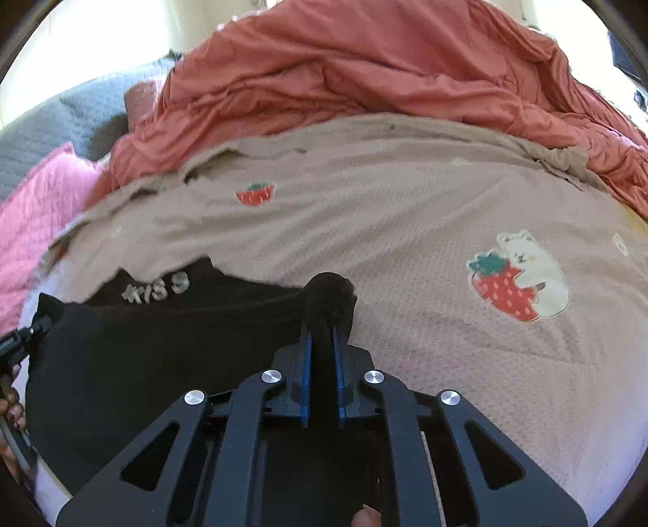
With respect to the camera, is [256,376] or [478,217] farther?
[478,217]

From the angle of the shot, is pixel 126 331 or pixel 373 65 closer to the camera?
pixel 126 331

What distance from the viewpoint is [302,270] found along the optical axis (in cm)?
20.5

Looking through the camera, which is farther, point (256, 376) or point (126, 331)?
point (126, 331)

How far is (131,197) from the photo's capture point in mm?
401

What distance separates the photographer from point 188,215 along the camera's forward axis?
0.301 meters

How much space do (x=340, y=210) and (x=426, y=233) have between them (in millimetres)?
89

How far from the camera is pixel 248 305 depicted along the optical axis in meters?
0.171

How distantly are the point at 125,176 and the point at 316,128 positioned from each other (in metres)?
0.496

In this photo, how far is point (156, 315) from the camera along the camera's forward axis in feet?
0.567

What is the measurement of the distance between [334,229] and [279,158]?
0.691ft

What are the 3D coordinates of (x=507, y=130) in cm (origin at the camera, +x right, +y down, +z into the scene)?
(30.7, -22.6, 27.8)

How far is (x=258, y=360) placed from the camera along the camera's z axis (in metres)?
0.141

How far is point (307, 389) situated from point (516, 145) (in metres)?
0.442

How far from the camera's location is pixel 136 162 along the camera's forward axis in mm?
422

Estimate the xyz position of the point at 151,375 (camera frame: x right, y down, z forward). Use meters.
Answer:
(-0.126, 0.080, 0.139)

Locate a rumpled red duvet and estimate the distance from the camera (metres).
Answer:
(364, 73), 0.334 metres

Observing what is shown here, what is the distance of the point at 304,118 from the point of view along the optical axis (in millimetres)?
424

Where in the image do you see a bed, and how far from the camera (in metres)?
[404, 227], 0.214 metres
